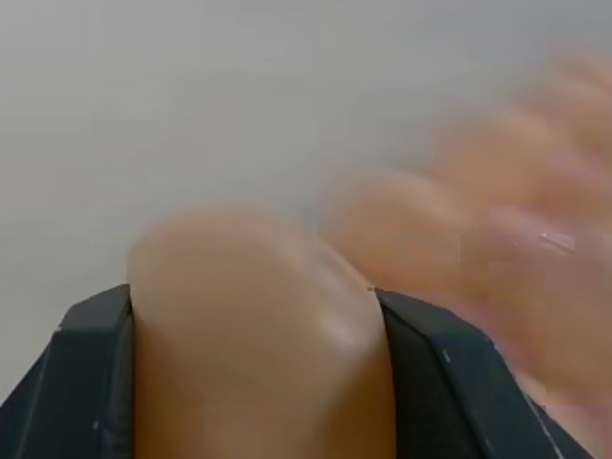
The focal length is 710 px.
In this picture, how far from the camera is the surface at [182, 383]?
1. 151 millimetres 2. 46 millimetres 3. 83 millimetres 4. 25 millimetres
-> 3
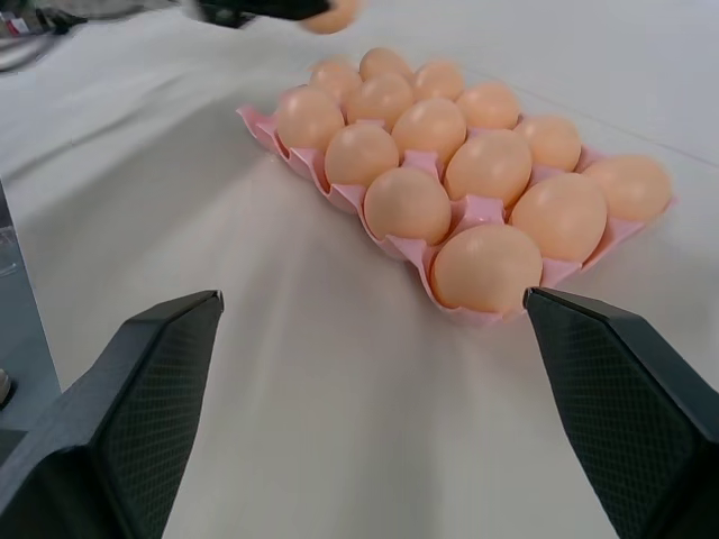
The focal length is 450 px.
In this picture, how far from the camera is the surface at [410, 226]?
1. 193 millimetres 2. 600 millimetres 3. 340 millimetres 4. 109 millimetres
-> 1
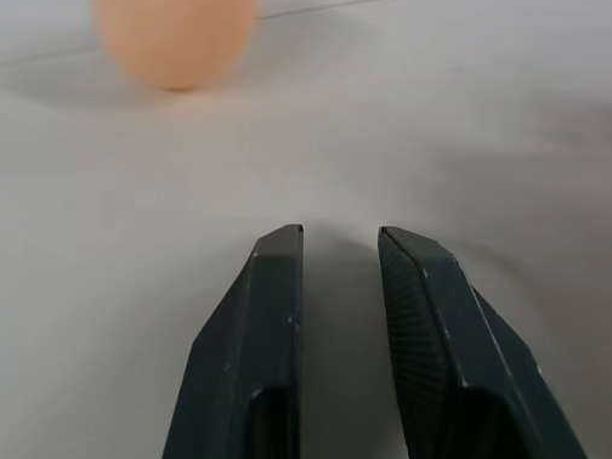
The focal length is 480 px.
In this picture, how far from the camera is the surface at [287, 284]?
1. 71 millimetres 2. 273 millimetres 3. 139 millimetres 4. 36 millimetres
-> 1
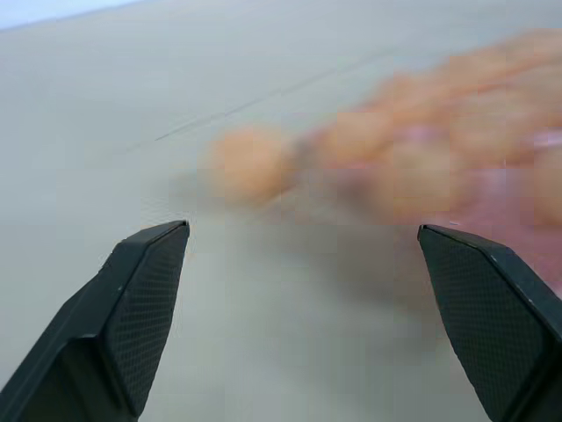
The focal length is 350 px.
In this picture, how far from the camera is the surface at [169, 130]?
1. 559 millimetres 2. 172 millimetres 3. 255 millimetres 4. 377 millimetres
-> 3
